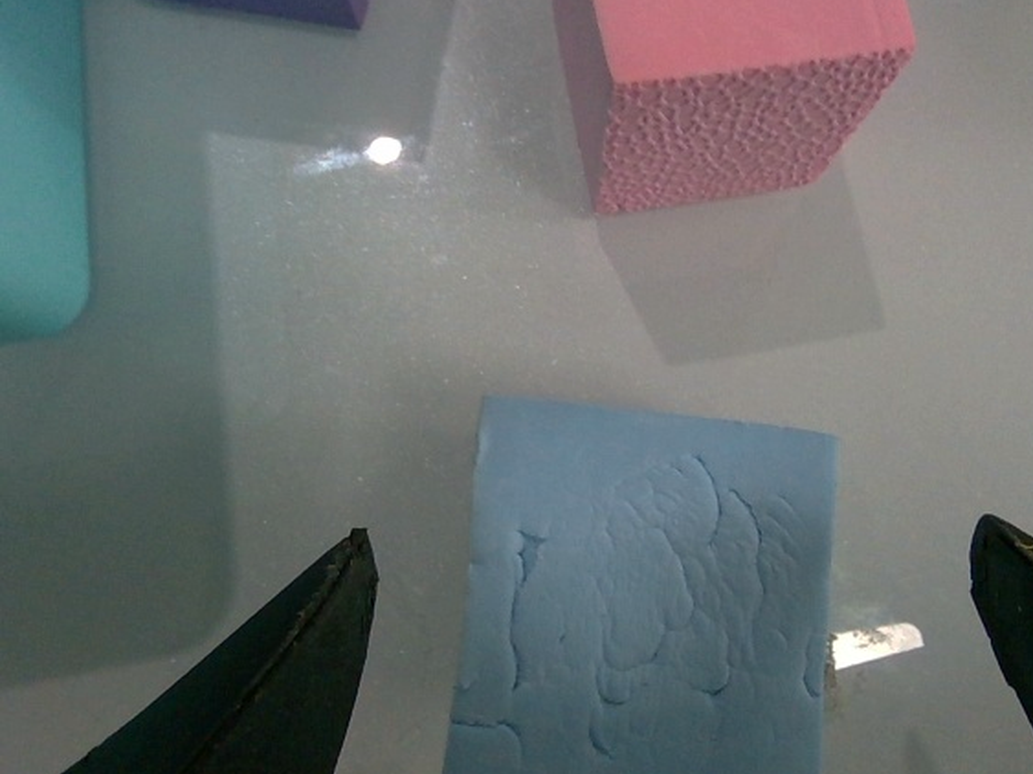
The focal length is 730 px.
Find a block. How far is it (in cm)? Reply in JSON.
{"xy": [646, 617], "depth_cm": 11.2}
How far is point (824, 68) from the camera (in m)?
0.14
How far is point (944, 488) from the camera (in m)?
0.18
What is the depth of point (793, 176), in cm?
18.6
